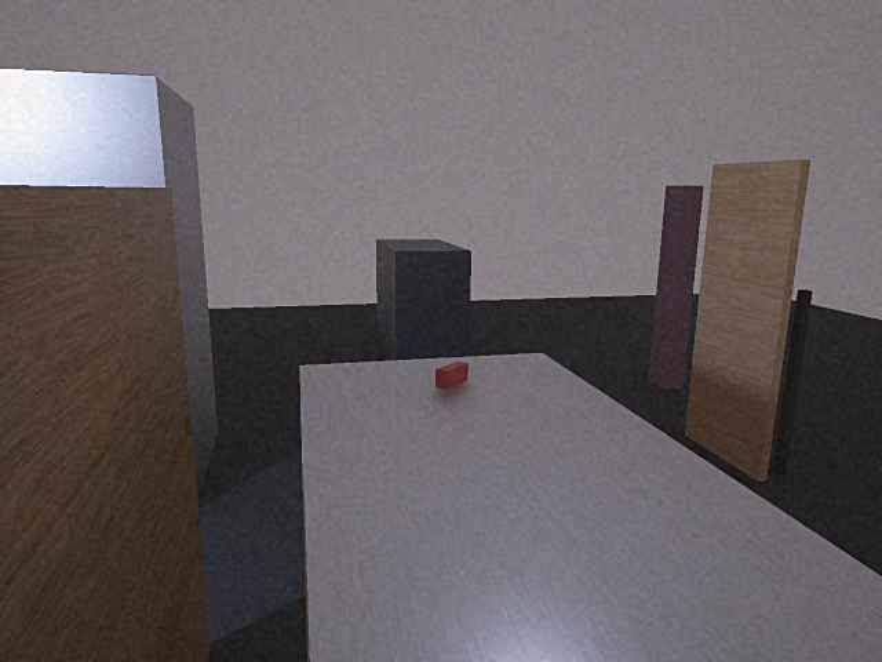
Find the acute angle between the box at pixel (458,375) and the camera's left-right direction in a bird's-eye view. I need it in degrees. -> Approx. 54°.
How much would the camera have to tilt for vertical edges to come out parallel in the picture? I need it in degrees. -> Approx. 13°.
